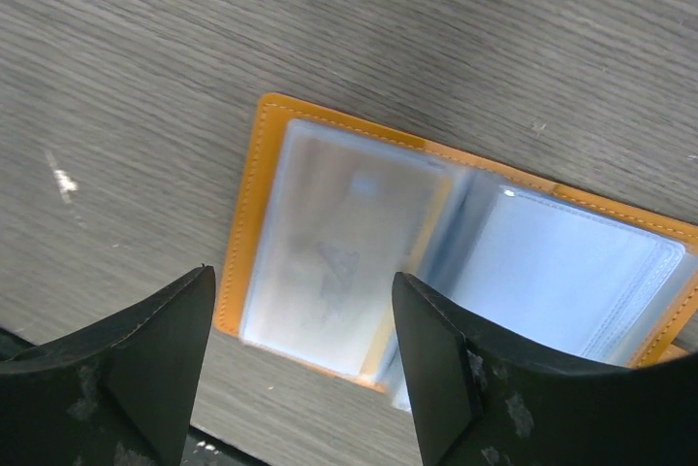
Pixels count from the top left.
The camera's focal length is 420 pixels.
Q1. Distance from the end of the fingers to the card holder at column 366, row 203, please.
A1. 1.5 in

